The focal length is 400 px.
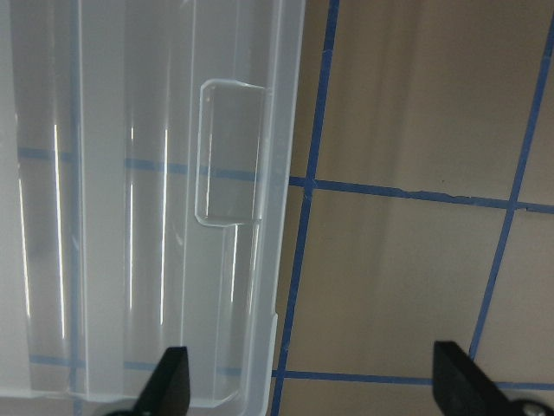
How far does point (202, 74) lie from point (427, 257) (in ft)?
1.054

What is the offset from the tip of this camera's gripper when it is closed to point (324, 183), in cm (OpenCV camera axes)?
(3.8, -8.5, 27.9)

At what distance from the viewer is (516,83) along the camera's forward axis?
42.8 centimetres

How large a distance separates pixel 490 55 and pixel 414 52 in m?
0.082

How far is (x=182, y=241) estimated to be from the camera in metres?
0.443

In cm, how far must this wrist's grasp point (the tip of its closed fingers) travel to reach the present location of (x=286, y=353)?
34.8

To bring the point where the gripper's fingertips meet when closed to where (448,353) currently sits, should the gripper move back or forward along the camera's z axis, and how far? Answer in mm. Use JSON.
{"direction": "back", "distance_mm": 26}

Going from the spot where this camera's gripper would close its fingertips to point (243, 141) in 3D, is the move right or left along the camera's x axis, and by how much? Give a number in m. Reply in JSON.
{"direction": "left", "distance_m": 0.048}

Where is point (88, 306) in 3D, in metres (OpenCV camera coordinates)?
(-0.214, 0.111, 0.453)

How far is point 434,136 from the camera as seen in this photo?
0.436 metres

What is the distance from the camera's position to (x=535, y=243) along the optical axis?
0.478 metres

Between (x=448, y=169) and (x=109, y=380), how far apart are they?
46.4cm

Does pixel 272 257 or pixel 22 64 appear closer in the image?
pixel 272 257

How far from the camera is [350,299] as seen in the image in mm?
477

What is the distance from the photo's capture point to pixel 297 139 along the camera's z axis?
422 millimetres

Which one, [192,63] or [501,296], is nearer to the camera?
[192,63]

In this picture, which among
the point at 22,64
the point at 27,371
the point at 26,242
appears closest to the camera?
the point at 22,64

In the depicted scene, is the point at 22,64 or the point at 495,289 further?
the point at 495,289

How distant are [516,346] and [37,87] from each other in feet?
2.053

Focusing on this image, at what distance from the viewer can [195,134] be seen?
1.363 feet

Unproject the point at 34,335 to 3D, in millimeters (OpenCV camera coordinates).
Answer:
(-278, 145, 456)

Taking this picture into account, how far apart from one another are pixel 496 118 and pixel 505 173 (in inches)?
2.51

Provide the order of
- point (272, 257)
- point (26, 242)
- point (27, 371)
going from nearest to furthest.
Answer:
1. point (272, 257)
2. point (26, 242)
3. point (27, 371)

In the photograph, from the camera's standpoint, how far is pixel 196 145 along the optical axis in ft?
1.373

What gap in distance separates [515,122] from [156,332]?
1.532 ft

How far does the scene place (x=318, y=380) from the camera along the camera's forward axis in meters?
0.501

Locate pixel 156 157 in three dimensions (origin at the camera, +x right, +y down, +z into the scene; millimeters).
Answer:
(-127, -53, 418)
